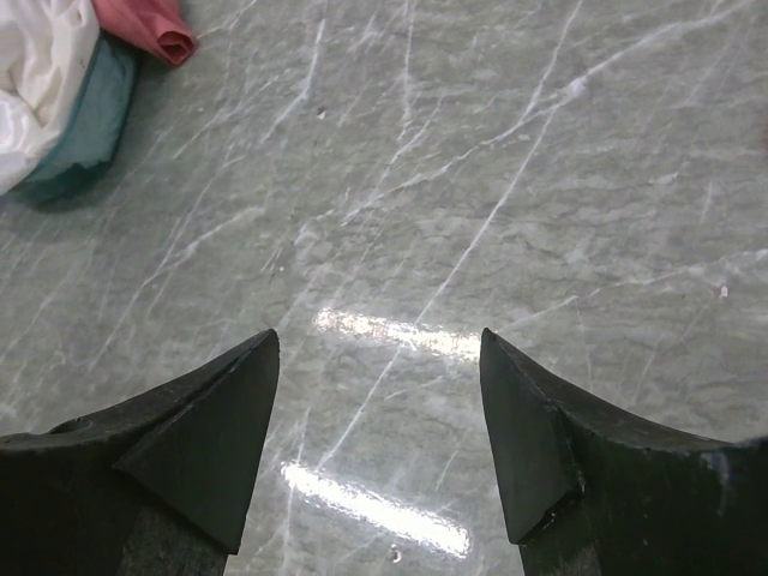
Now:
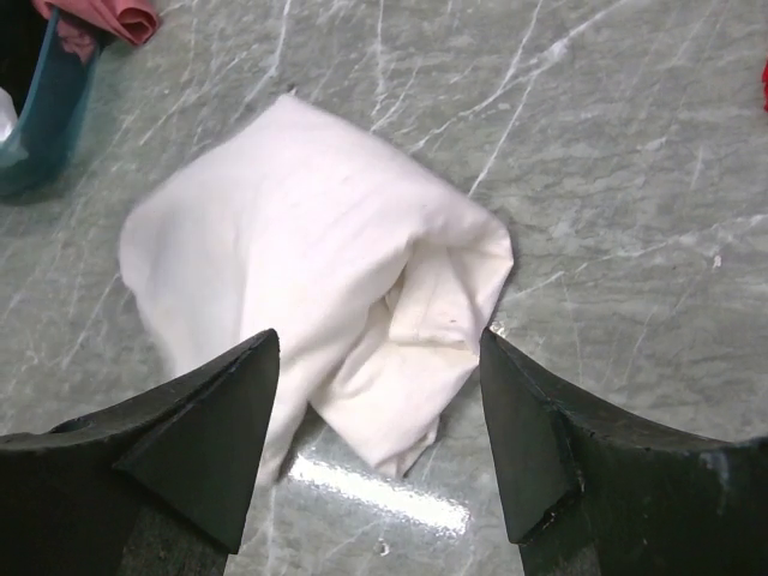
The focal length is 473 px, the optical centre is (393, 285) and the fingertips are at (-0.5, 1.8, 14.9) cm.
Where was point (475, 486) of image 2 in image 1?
[487, 498]
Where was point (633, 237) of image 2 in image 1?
[644, 265]
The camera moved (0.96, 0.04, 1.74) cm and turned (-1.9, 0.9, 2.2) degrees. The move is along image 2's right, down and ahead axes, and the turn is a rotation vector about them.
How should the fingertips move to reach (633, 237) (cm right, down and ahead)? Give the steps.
Same point in image 1: (644, 265)
Lens distortion: small
With the camera's turn undone = (644, 265) rotated by (1.9, -0.9, -2.2) degrees = (634, 240)
Disparity in y = 240 - 237 = 3 px, too small to triangulate
Depth ≈ 28.6 cm
Right of the camera = (x - centre x) · depth / focal length = (633 - 393) · 28.6 / 473 = 14.5 cm
Down from the camera = (y - centre y) · depth / focal length = (237 - 285) · 28.6 / 473 = -2.9 cm
From the fingertips = (right, down, depth) - fingertips = (14.5, -2.9, 28.6) - (-0.5, 1.8, 14.9) = (15.0, -4.7, 13.7) cm
Would the fingertips close on that exact spot? no
